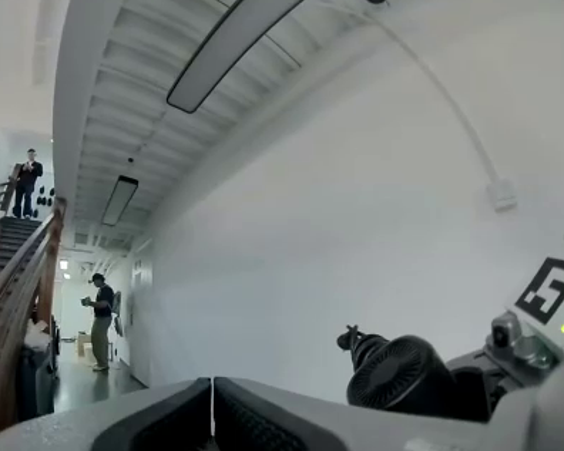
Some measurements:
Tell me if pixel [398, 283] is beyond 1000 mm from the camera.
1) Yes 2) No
2
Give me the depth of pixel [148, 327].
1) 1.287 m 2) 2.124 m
2
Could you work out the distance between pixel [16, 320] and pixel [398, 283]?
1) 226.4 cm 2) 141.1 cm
1
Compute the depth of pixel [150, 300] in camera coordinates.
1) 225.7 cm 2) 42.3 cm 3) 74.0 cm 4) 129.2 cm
1
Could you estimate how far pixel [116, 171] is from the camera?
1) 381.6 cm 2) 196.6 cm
2
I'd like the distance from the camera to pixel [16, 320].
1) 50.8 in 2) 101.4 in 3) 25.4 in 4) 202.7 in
3
